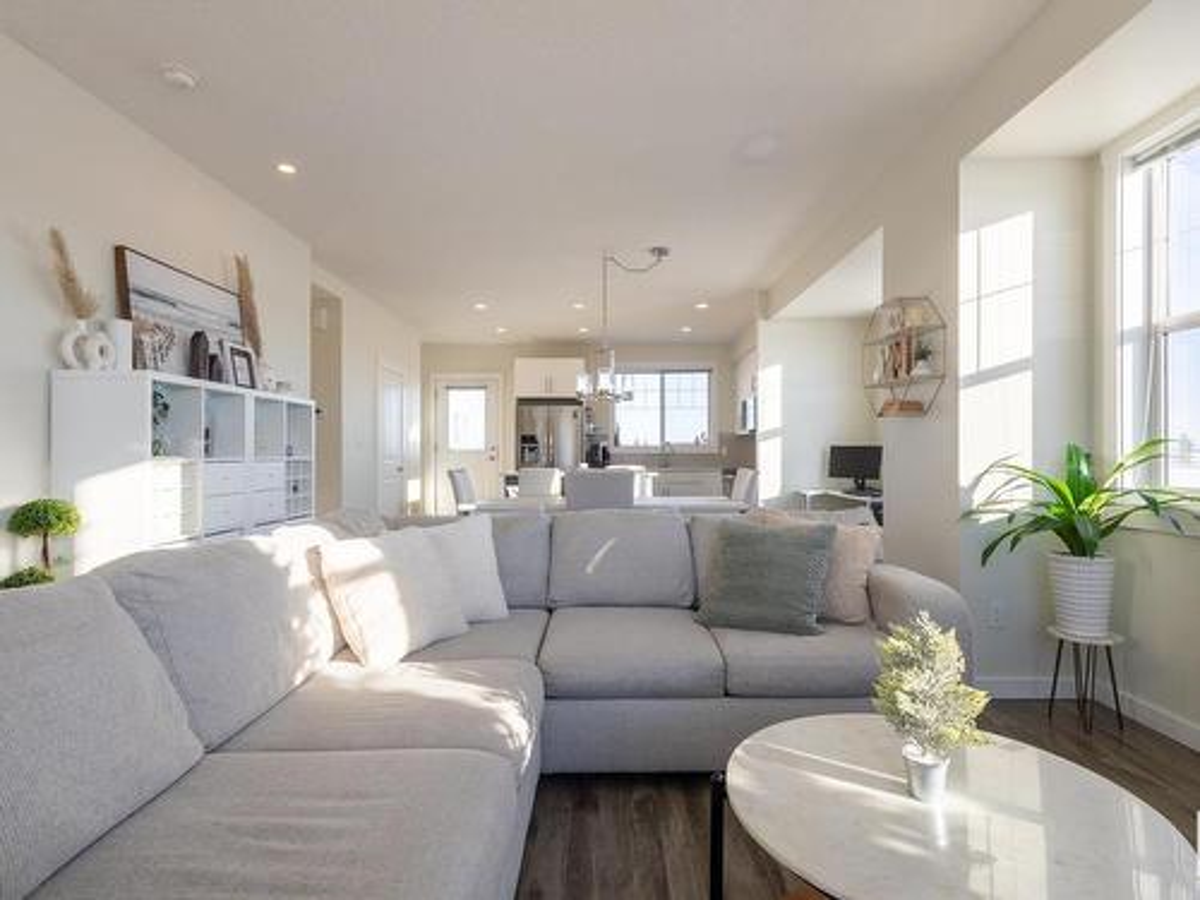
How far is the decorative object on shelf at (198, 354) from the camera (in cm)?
340.8
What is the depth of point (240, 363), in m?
3.764
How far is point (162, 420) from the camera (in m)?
3.020
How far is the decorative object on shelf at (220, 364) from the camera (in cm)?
354.5
